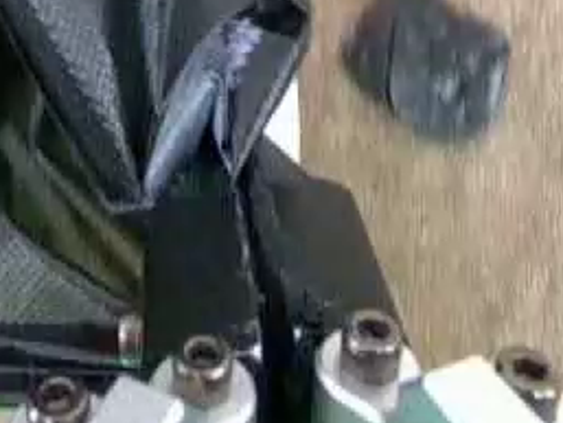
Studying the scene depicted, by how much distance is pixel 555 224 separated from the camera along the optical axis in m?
0.386

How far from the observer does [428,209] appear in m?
0.399

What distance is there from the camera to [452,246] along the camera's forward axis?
0.390 meters

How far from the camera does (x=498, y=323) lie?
0.372 meters

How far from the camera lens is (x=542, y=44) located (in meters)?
0.421

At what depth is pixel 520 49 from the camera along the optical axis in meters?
0.423

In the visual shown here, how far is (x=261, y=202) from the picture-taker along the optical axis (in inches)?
4.67
